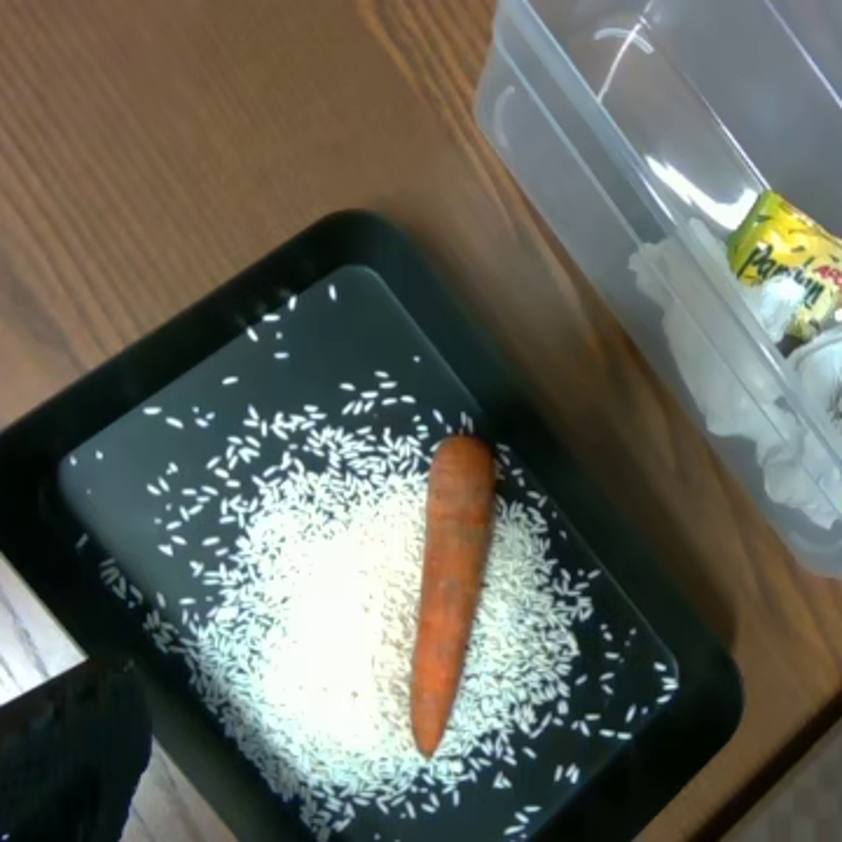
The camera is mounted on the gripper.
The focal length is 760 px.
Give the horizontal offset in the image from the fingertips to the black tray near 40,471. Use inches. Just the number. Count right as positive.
-7

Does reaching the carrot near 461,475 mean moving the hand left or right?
left

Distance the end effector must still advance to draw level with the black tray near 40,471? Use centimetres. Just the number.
18

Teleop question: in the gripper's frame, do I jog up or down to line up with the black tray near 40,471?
down

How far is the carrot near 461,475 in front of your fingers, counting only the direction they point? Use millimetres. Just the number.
198

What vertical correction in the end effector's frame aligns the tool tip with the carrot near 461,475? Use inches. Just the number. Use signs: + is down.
3

